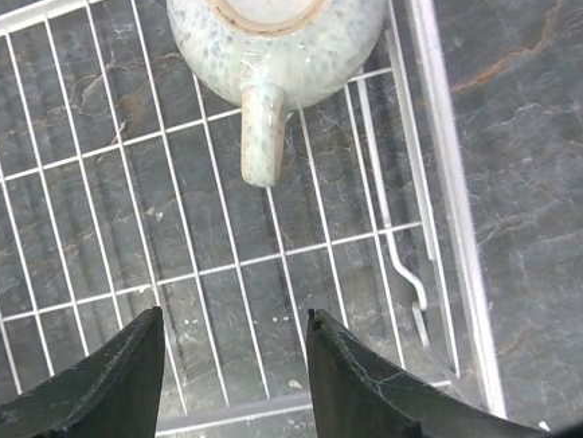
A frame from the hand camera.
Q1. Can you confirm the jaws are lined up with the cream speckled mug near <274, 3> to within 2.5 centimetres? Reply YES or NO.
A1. NO.

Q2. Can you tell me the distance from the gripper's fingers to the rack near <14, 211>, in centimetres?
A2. 27.7 centimetres.

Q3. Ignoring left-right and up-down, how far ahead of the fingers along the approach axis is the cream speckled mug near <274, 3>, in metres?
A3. Around 0.122 metres to go.

